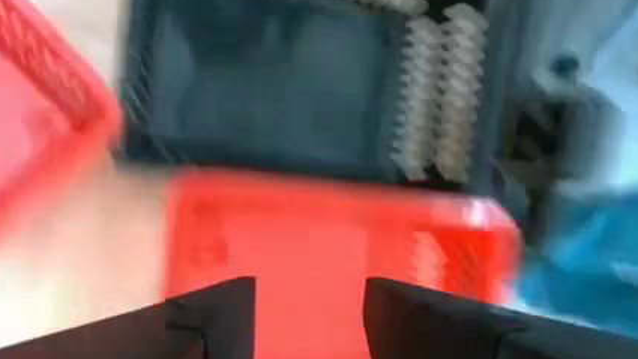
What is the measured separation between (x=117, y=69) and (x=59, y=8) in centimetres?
3.3

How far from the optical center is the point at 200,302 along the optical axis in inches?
2.93

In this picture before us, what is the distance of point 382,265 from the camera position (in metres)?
0.264

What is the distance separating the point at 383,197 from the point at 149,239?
10.5 centimetres

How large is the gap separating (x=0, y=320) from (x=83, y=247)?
1.79 inches

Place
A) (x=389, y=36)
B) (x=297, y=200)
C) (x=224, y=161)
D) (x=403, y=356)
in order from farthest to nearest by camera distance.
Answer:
(x=389, y=36), (x=224, y=161), (x=297, y=200), (x=403, y=356)

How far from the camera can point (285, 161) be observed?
0.242m

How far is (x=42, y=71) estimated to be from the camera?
0.632 ft

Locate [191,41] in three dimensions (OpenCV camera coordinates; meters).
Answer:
(-0.059, -0.063, 0.222)

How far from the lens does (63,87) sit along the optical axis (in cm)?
19.6

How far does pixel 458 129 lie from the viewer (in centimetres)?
28.7

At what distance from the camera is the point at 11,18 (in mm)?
185

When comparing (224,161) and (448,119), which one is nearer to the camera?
(224,161)

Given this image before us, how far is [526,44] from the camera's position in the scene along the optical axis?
0.303 metres

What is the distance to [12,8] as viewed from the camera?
0.604 feet

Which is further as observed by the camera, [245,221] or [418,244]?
[418,244]

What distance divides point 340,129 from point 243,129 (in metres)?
0.051

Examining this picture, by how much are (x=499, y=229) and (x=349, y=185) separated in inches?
2.92

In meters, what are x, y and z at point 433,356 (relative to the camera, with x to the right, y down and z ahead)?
(0.018, 0.029, 0.079)

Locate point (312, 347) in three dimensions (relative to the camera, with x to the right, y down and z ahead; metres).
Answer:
(-0.003, 0.087, 0.248)

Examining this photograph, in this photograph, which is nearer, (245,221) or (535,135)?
(245,221)

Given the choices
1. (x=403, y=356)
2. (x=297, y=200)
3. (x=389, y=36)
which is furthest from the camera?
(x=389, y=36)

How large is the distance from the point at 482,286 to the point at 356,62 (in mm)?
128
